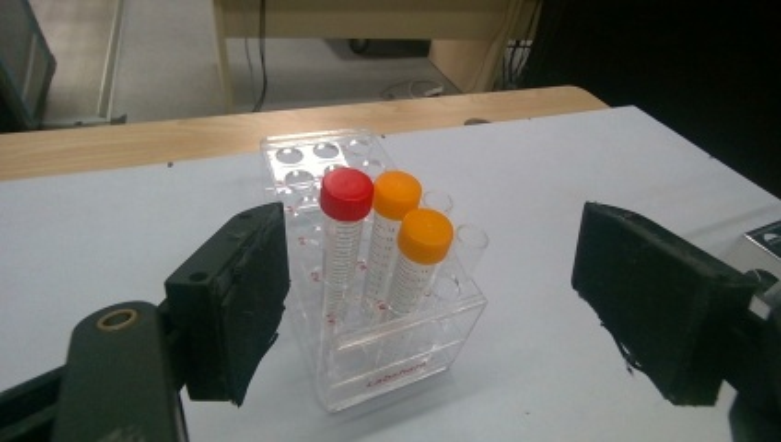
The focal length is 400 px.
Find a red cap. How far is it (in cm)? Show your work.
Pixel: (349, 188)
Edges: (321, 194), (373, 194)
Span in the image = 373 - 321 = 52 px
True span ≈ 2.0 cm
Depth = focal length × true span / span in the image = 400 × 2.0 / 52 = 15.4 cm
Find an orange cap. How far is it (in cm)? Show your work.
Pixel: (426, 227)
Edges: (400, 227), (451, 244)
Span in the image = √((451 - 400)² + (244 - 227)²) = 54 px
True span ≈ 2.0 cm
Depth = focal length × true span / span in the image = 400 × 2.0 / 54 = 14.8 cm
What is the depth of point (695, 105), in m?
0.974
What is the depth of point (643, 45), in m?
1.074
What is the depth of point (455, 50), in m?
2.066
